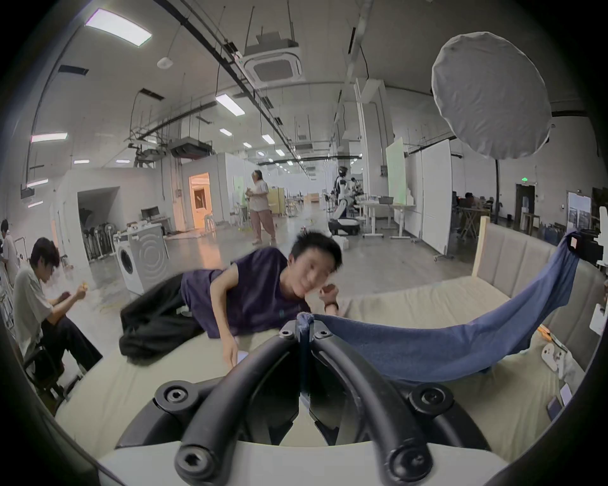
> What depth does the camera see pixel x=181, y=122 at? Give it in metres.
4.60 metres
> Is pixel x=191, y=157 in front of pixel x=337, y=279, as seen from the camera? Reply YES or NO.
NO
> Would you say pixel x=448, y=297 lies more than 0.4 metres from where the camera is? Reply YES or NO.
YES
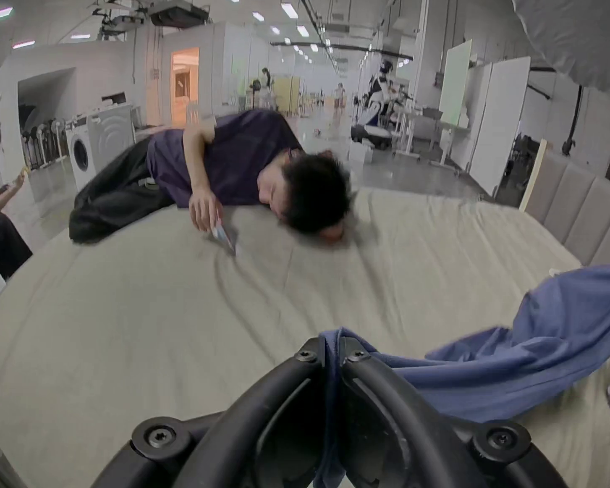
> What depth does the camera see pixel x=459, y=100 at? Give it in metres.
2.70 metres
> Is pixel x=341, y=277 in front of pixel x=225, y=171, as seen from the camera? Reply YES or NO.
YES
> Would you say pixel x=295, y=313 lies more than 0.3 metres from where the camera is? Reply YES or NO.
YES
